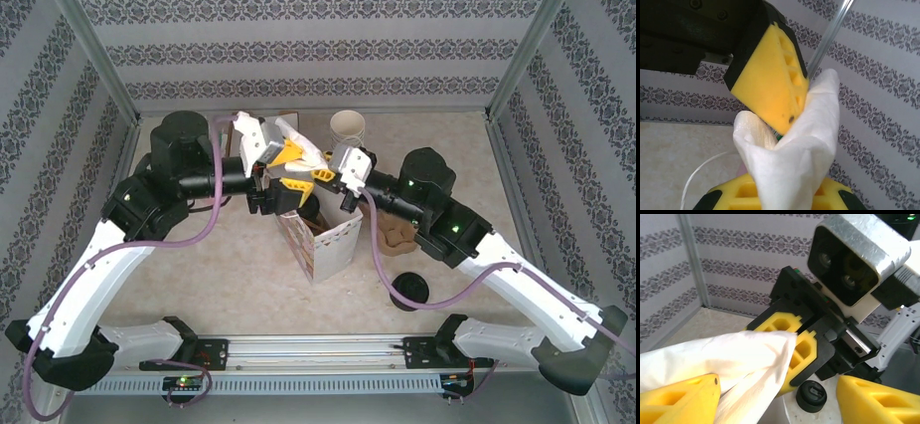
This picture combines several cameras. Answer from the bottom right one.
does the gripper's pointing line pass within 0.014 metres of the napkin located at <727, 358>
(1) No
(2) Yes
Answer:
(1) No
